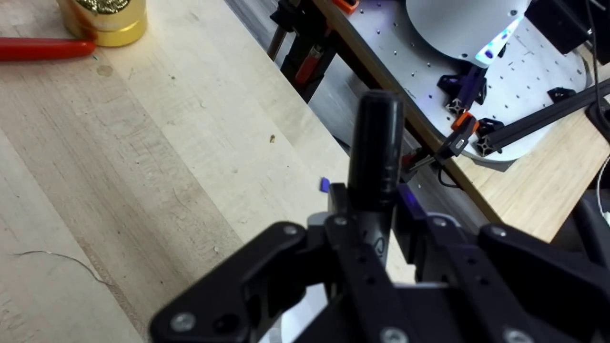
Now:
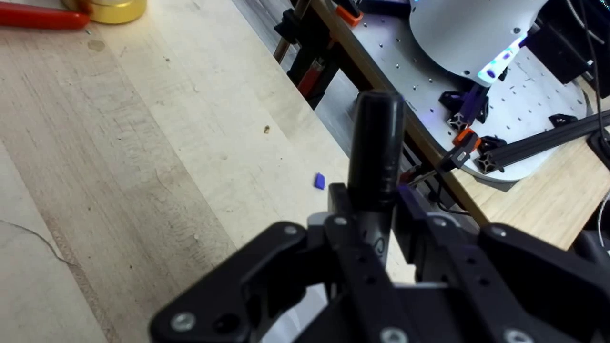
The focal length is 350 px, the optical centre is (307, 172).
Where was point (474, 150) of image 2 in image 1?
[473, 134]
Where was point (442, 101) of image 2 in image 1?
[440, 86]
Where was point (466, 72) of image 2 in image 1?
[464, 55]
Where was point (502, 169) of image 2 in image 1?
[500, 150]
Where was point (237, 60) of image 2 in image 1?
[238, 70]
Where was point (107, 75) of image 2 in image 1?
[119, 99]
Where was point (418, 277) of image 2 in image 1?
on the gripper
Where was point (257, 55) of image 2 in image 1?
[258, 63]
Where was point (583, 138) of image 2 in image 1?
[581, 110]
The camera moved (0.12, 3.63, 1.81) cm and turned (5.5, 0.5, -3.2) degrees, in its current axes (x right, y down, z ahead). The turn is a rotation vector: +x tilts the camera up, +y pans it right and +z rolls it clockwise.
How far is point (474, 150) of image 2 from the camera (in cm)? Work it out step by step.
Same point in image 1: (473, 134)
Lens distortion: small
Corrected for the turn = (473, 134) rotated by (-5.5, -0.5, 3.2) degrees = (469, 177)
Parallax in y = 177 - 150 = 27 px
Pixels from centre = 177 - 172 = 5 px
Depth = (focal length · move down - pixels from centre · move ahead) / parallax = (350 · 3.63 - 5 · 1.81) / 27 = (1270.5 - 9.05) / 27 = 1261.45 / 27 = 46.7 cm
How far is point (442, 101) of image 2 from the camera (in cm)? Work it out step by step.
Same point in image 1: (440, 86)
Lens distortion: small
Corrected for the turn = (440, 86) rotated by (-5.5, -0.5, 3.2) degrees = (438, 128)
Parallax in y = 128 - 101 = 27 px
Pixels from centre = 128 - 172 = -44 px
Depth = (focal length · move down - pixels from centre · move ahead) / parallax = (350 · 3.63 - (-44) · 1.81) / 27 = (1270.5 - (-79.64)) / 27 = 1350.14 / 27 = 50.0 cm
